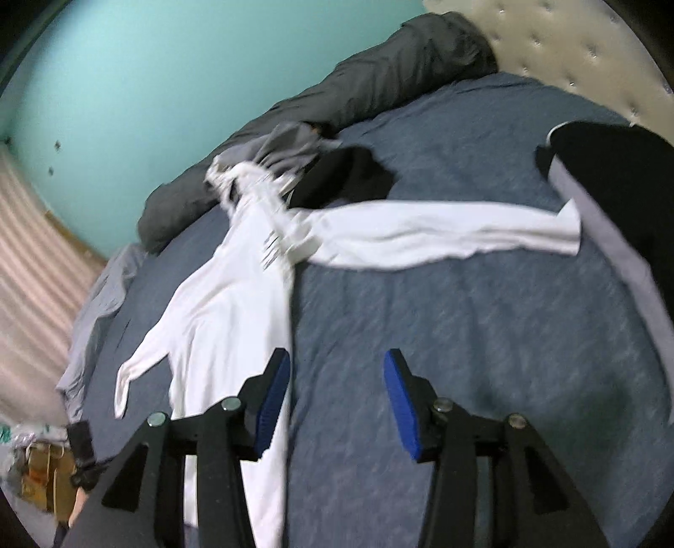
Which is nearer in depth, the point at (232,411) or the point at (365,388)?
the point at (232,411)

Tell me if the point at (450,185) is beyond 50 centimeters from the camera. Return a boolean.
false

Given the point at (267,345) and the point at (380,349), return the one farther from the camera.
the point at (267,345)

